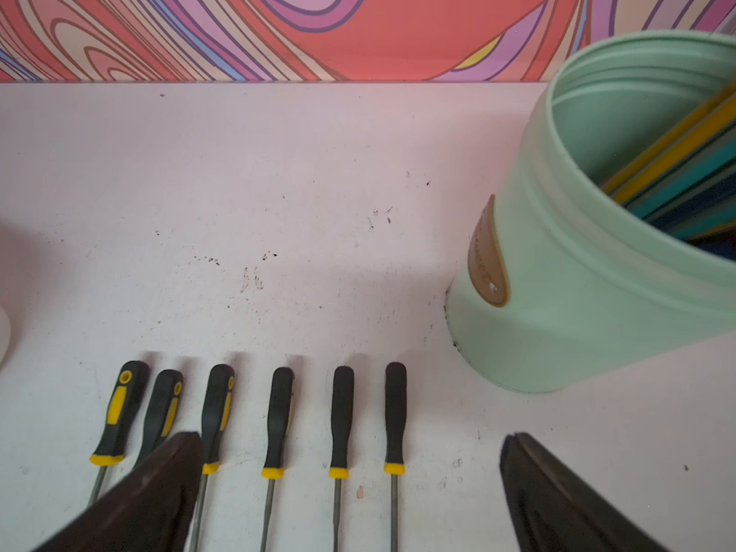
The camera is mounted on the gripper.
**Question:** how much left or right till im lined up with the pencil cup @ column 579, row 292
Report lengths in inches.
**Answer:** The off-center distance of the pencil cup @ column 579, row 292 from the gripper centerline is 3.2 inches right.

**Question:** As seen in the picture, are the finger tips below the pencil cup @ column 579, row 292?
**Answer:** Yes.

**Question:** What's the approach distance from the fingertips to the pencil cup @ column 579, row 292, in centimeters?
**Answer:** Counting only the direction the gripper points, the pencil cup @ column 579, row 292 is ahead of the jaw tips by 3.7 centimeters.

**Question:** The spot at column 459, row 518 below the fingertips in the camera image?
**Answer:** Yes.

